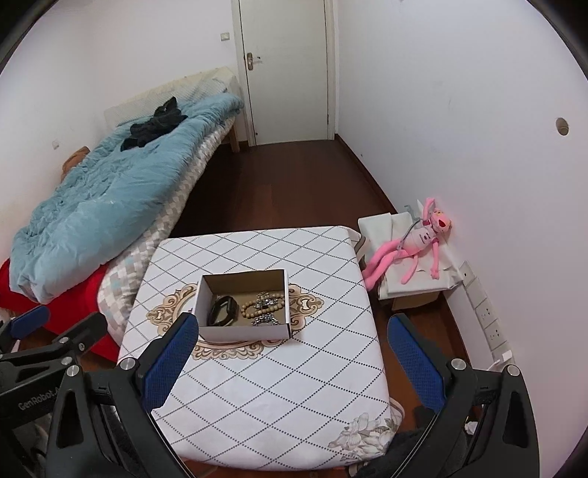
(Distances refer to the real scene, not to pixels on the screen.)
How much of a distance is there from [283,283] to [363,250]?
13.49 inches

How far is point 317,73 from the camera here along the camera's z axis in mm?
1780

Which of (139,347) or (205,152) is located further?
(205,152)

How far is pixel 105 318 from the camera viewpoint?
115 mm

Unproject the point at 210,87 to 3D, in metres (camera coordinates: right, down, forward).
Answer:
(-0.747, -1.380, 1.626)

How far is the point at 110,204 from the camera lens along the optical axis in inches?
20.84

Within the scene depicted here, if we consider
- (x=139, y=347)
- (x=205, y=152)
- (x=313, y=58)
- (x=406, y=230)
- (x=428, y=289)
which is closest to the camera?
(x=139, y=347)

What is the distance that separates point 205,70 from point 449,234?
2.294m

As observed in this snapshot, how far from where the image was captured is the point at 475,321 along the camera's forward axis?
0.595 m

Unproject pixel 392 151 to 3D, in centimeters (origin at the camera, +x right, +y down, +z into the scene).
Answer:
(56.3, -50.4, 115.6)

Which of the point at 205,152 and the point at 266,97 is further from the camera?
the point at 266,97

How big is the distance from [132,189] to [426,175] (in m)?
1.159

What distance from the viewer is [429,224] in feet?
2.614

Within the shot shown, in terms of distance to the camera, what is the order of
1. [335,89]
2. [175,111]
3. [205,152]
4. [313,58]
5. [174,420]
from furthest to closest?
[335,89] > [313,58] > [175,111] > [205,152] > [174,420]

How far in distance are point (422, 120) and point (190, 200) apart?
158.9cm

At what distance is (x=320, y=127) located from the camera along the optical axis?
2209mm

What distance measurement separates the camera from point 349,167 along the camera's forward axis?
6.074 ft

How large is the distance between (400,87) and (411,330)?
124.8 centimetres

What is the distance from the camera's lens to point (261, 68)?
1704 millimetres

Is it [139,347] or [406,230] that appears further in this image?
[406,230]

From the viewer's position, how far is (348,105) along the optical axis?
1728mm

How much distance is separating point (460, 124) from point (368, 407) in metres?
0.882

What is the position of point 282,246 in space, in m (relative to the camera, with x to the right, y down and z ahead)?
(-0.030, 0.020, 0.581)
